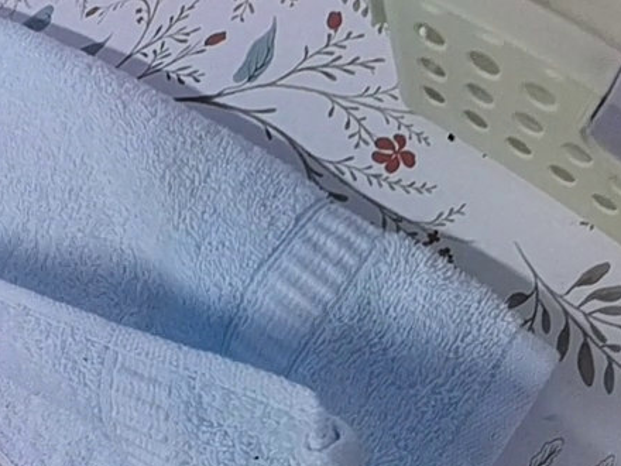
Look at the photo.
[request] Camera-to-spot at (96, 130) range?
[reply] Close to 17.8 centimeters.
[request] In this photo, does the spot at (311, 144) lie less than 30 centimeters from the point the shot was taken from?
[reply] Yes.
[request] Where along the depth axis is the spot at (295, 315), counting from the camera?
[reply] I'd estimate 14.2 centimeters.
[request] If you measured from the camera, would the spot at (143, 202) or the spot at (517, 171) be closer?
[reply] The spot at (517, 171) is the nearer one.
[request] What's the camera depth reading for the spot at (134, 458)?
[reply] Maybe 14.4 centimeters.
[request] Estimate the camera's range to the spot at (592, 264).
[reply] Around 13.4 centimeters.
